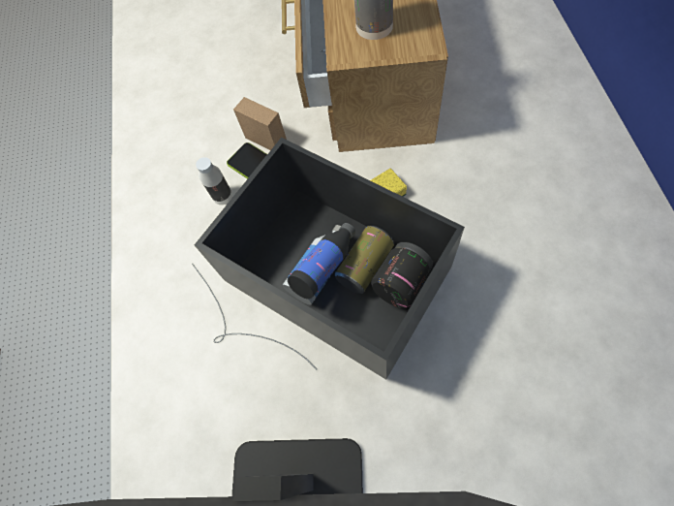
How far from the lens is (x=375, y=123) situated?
39.17 inches

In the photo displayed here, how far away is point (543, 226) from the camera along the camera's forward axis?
95.6 centimetres

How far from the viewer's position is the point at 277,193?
0.969 meters

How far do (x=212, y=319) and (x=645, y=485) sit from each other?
0.807 m

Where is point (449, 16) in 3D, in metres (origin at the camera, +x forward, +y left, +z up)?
(1.225, -0.293, 0.613)

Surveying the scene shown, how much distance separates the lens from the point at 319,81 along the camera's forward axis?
91.3 centimetres

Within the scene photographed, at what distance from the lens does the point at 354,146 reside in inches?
41.85

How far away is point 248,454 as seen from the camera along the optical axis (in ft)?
2.694

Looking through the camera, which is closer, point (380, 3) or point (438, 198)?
point (380, 3)

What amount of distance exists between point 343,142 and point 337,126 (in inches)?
2.25

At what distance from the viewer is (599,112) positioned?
3.472 ft

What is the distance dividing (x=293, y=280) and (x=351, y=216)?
0.242 m

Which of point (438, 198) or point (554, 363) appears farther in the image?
point (438, 198)

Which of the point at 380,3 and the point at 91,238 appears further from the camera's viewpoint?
the point at 91,238

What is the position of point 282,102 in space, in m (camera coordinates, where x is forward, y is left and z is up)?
(1.155, 0.132, 0.365)

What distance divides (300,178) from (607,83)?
73.8 cm

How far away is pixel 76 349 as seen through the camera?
1.891 meters
